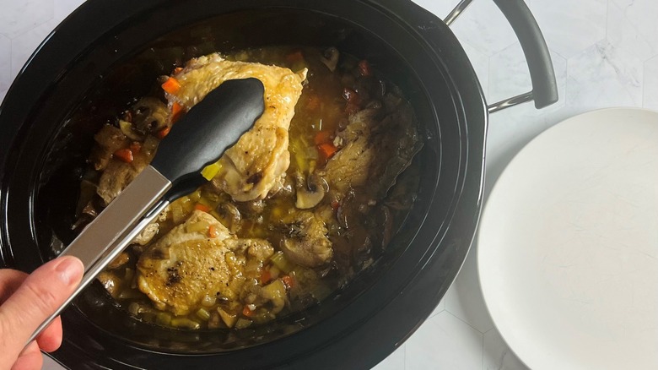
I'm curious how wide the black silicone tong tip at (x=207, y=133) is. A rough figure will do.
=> 3 cm
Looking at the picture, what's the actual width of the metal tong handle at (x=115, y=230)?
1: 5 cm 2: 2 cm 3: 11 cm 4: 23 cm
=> 2: 2 cm
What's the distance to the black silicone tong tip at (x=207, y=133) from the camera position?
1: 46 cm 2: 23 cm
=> 1: 46 cm
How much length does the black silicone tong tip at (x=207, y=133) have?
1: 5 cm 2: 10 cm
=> 2: 10 cm
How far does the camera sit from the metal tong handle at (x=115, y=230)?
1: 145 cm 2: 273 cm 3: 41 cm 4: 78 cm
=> 3: 41 cm
